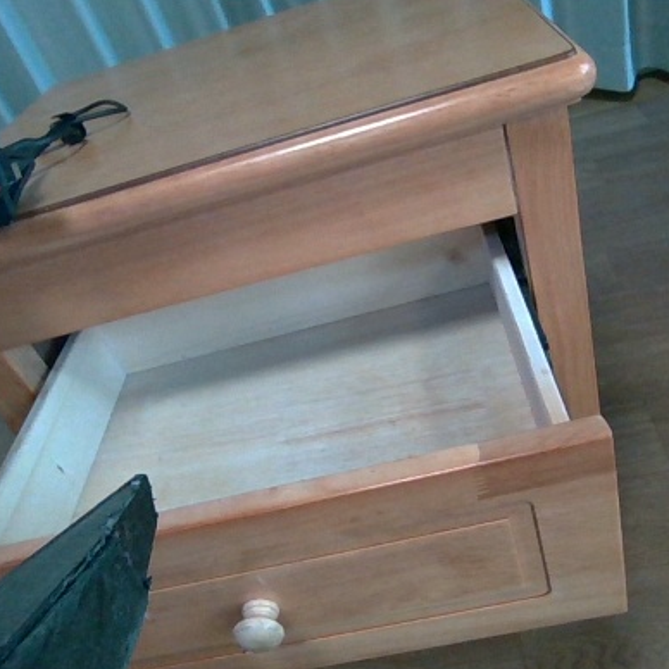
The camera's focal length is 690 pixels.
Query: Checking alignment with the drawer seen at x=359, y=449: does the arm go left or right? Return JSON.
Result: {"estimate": "left"}
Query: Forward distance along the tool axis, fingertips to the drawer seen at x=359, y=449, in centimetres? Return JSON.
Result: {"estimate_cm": 28.9}
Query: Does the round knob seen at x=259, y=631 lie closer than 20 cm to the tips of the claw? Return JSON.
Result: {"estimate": false}
